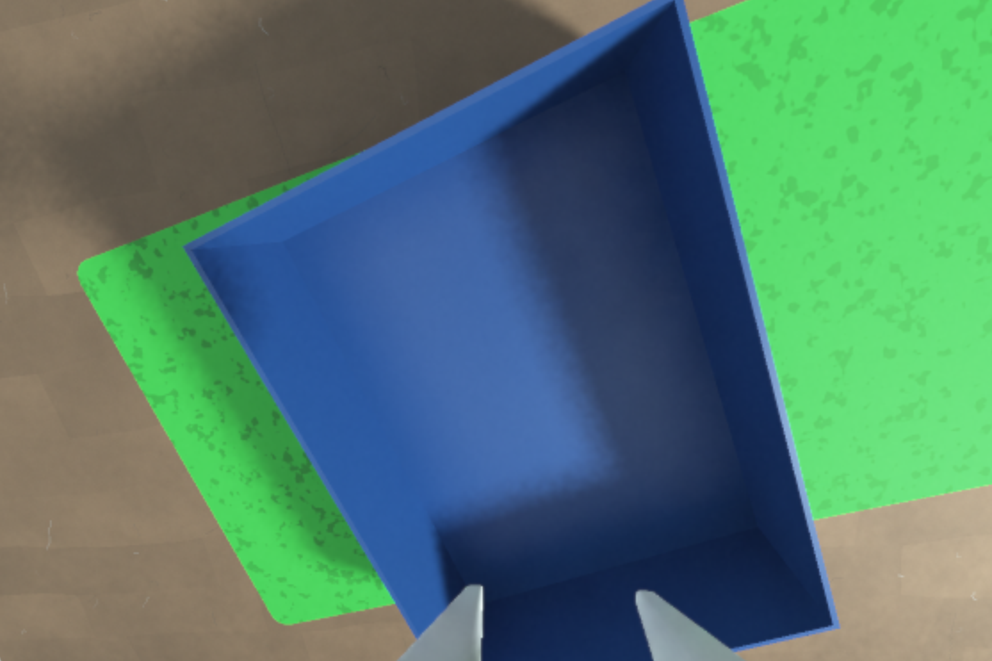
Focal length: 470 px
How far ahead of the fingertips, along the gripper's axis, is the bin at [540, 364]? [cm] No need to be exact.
15

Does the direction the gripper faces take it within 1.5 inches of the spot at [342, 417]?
Nope

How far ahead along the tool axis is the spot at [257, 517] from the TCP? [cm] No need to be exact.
16

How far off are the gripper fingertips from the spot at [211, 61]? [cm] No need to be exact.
28

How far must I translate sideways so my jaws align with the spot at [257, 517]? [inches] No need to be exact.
7 left

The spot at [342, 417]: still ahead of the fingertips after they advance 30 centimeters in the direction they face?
Nope

